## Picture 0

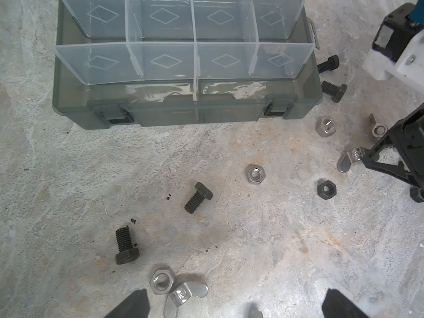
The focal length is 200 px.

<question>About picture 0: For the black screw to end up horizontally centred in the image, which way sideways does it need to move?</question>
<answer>left</answer>
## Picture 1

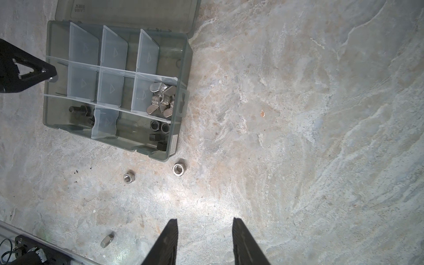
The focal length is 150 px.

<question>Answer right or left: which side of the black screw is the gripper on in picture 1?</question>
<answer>right</answer>
